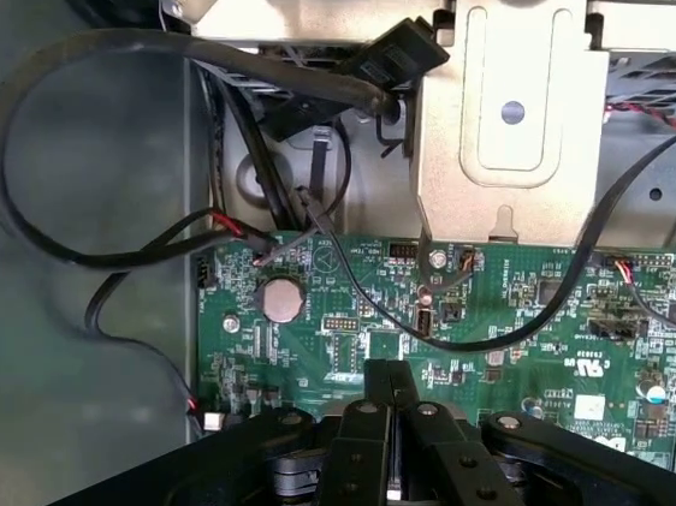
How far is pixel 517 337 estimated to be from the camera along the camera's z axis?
20.6 cm

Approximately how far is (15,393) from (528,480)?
0.399 ft

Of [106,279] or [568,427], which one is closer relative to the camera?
[106,279]

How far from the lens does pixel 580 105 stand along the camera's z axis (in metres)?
0.124

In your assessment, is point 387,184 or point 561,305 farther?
point 387,184

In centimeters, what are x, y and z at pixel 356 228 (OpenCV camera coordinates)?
(0.9, -1.2, 23.1)

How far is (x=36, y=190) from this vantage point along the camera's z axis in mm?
124

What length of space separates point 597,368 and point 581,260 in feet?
0.189

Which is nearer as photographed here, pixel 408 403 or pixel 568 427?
pixel 408 403

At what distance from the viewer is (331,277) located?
0.221 m

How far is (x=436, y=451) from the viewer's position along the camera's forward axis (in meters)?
0.090

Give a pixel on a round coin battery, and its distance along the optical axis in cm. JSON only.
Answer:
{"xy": [282, 299], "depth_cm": 21.9}

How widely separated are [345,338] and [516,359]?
0.263 ft

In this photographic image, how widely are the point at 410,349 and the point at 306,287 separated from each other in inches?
2.24

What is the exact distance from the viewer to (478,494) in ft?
0.250

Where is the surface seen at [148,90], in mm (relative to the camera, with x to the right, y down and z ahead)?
(-71, -61, 178)

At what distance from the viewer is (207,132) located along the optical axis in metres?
0.227

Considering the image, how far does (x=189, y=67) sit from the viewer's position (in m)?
0.208
